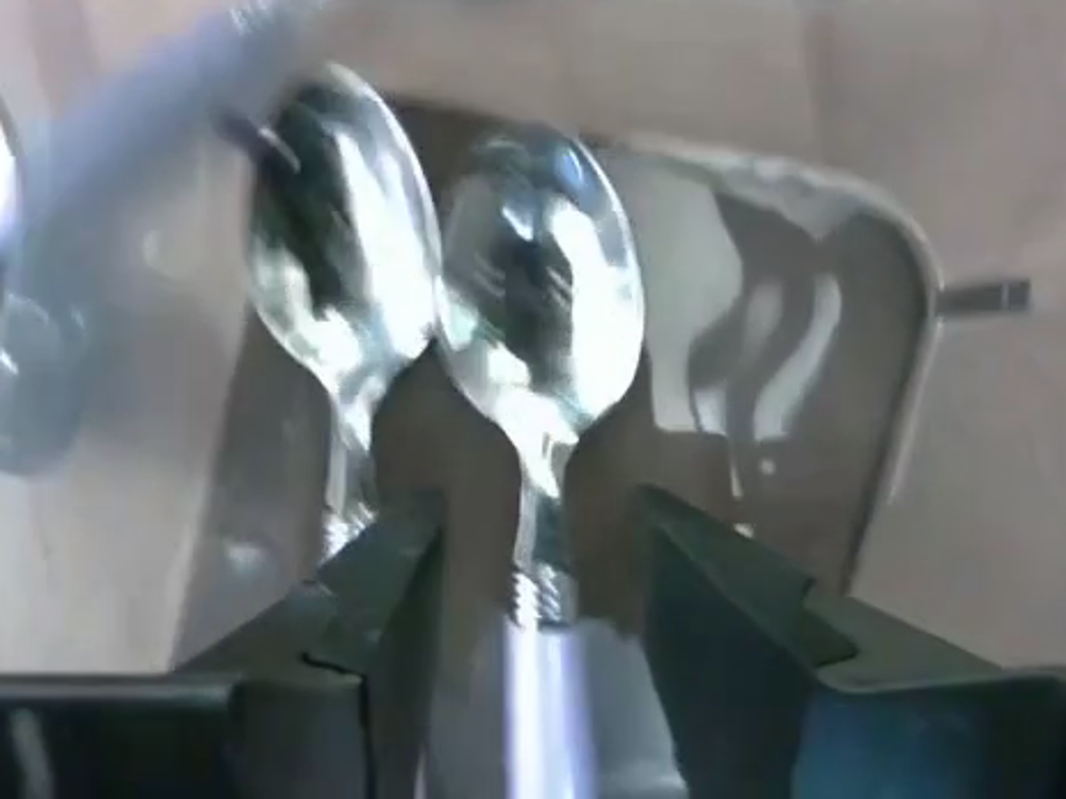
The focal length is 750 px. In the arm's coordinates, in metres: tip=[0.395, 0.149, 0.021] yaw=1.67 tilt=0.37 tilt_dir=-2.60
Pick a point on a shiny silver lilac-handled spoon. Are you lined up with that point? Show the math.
Shiny silver lilac-handled spoon: pixel (538, 343)
Where the gripper would land: (543, 517)
Offset right in the picture ≈ 0.000 m
Offset up in the picture ≈ 0.026 m
Picture right, in the arm's axes = (cos(yaw), sin(yaw)) = (cos(1.67), sin(1.67)) = (-0.099, 0.995)
Picture up, in the arm's axes = (-sin(yaw), cos(yaw)) = (-0.995, -0.099)
Move = offset right × picture right + offset up × picture up = 0.000 × (-0.099, 0.995) + 0.026 × (-0.995, -0.099) = (-0.026, -0.003) m
New position = tip + move = (0.395, 0.149) + (-0.026, -0.003) = (0.369, 0.146) m
Distance to move = √((-0.026)² + (-0.003)²) = 0.026 m
Lined up (within 0.02 m)? 0.026 ≥ 0.02, so no
